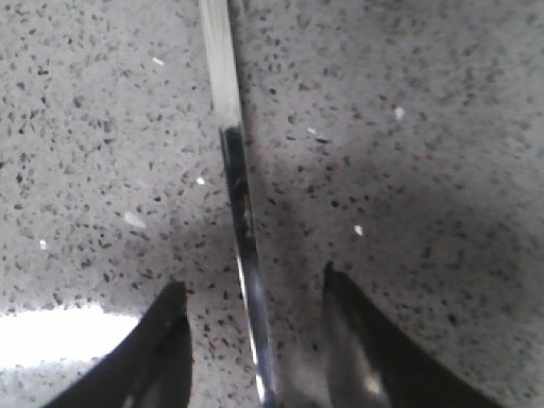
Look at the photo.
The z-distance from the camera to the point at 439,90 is 158 mm.
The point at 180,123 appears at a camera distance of 157 mm.
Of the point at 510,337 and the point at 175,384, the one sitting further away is the point at 510,337.
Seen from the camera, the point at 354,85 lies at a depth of 157 mm.
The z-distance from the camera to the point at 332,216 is 159 mm.
